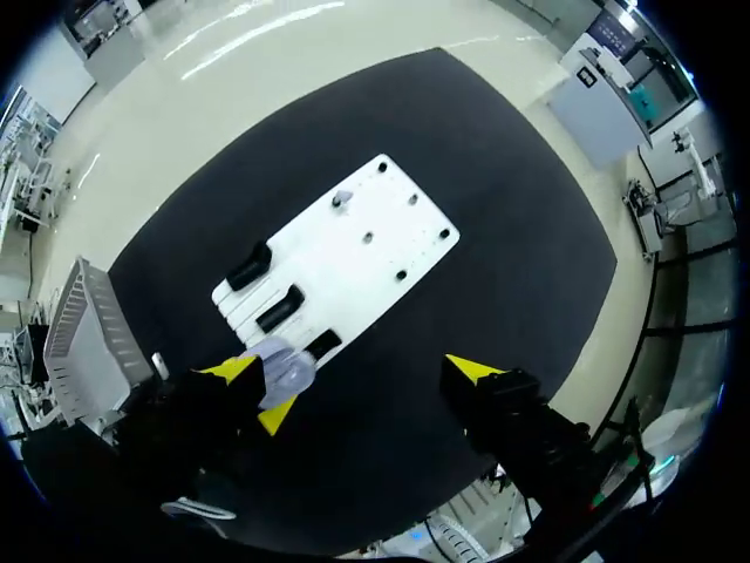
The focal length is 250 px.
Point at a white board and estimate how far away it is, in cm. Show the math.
Location: (324, 255)
Endpoints: (293, 221), (378, 318)
Apparent size = sqrt((378 - 293)^2 + (318 - 221)^2) = 129 px
Real size: about 15.7 cm
Distance from the camera = focal length * real size / apparent size = 250 * 15.7 / 129 = 30.4 cm
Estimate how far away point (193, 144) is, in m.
0.31
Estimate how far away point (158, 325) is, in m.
0.27
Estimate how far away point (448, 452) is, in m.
0.27
